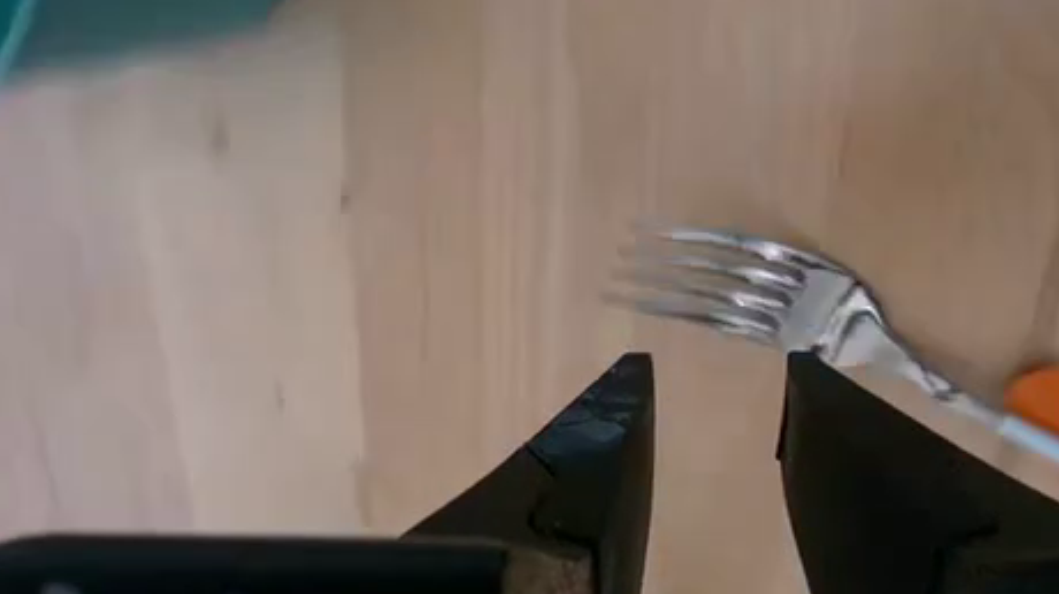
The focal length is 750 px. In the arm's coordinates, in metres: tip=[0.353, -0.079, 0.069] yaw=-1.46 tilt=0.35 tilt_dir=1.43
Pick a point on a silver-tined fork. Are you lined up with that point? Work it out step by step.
Silver-tined fork: pixel (730, 282)
Going straight down, the gripper lands at: (788, 270)
Gap right in the image ≈ -0.014 m
Gap up in the image ≈ -0.005 m
Image right, in the arm's axes = (cos(yaw), sin(yaw)) = (cos(-1.46), sin(-1.46)) = (0.111, -0.994)
Image up, in the arm's axes = (-sin(yaw), cos(yaw)) = (0.994, 0.111)
Move = gap right * image right + gap up * image up = -0.014 * (0.111, -0.994) + (-0.005) * (0.994, 0.111) = (-0.007, 0.013) m
Target = tip + move = (0.353, -0.079) + (-0.007, 0.013) = (0.346, -0.066) m
Distance to move = sqrt((-0.007)^2 + 0.013^2) = 0.015 m
Lined up (within 0.02 m)? 0.015 < 0.02, so yes
